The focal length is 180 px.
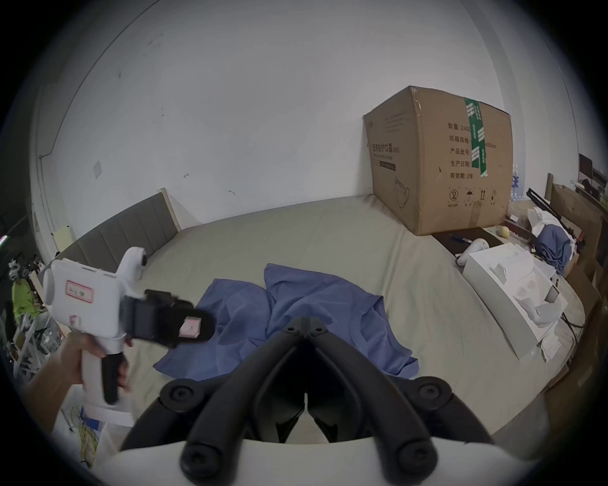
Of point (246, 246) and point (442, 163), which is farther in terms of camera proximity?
point (246, 246)

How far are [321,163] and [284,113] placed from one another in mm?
390

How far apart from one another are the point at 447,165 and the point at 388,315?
1.651 feet

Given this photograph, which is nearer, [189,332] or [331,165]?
[189,332]

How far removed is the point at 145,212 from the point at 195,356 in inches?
46.17

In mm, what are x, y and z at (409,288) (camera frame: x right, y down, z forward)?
(246, 106, 367)

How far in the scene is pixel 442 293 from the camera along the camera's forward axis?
323mm

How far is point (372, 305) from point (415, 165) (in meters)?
0.46

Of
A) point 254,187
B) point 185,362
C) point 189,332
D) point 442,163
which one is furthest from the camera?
point 254,187

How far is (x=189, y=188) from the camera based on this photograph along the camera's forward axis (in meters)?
1.14

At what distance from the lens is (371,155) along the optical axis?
93.9cm

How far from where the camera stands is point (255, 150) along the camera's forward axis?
101.0 centimetres

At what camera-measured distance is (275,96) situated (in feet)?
2.74

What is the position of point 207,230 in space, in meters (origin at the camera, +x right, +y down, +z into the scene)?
(-0.624, -0.081, 1.058)

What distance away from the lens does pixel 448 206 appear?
49.0cm

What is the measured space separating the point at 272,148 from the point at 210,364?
1099 mm

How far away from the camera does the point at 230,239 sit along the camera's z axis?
0.82 metres

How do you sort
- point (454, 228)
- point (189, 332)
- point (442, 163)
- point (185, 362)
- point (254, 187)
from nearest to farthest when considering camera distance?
point (189, 332) → point (185, 362) → point (442, 163) → point (454, 228) → point (254, 187)

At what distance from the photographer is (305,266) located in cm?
52.6

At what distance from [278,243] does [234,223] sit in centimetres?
49.2

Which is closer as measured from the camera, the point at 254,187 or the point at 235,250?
the point at 235,250

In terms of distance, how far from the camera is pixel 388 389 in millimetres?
44

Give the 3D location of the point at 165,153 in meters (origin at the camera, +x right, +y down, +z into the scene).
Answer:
(-1.065, -0.688, 1.004)
